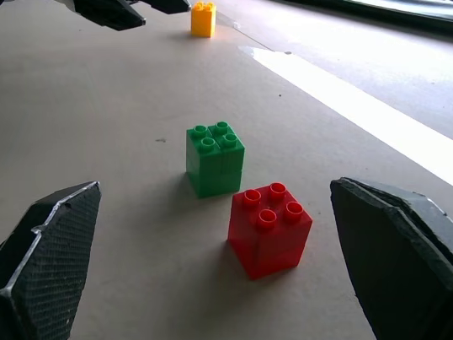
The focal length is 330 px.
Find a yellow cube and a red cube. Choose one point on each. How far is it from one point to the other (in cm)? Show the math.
Yellow cube: at (204, 13), depth: about 46.3 cm
Red cube: at (269, 224), depth: about 15.8 cm
Gap in the image plane: about 22.9 cm
Depth gap = 46.3 - 15.8 = 30.5 cm
Total distance = sqrt(gap in the image plane^2 + depth gap^2) = sqrt(22.9^2 + 30.5^2) = 38.1 cm
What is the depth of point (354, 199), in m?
0.09
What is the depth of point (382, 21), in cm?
53.2
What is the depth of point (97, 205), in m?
0.10
